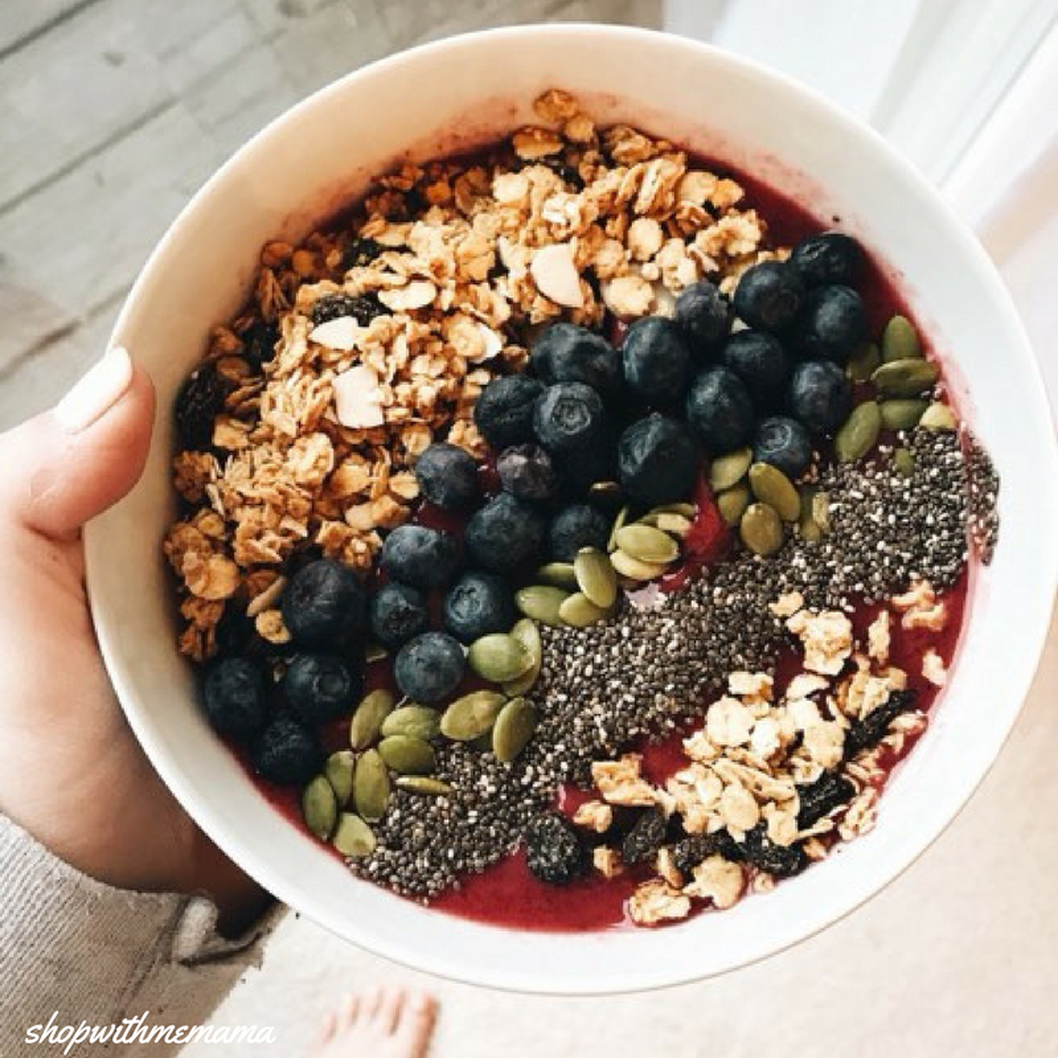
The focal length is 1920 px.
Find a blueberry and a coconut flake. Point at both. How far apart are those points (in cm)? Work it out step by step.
Blueberry: pixel (656, 360), depth ≈ 31.1 cm
Coconut flake: pixel (557, 275), depth ≈ 31.8 cm
Offset across the image ≈ 2.2 cm
Depth offset = 31.8 - 31.1 = 0.7 cm
Total distance = √(offset across the image² + depth offset²) = √(2.2² + 0.7²) = 2.3 cm
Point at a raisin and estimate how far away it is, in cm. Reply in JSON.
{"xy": [199, 406], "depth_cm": 31.8}
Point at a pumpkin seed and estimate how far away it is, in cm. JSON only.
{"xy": [533, 652], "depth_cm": 31.7}
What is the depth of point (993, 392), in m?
0.312
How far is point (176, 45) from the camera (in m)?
0.375
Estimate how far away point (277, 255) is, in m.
0.326
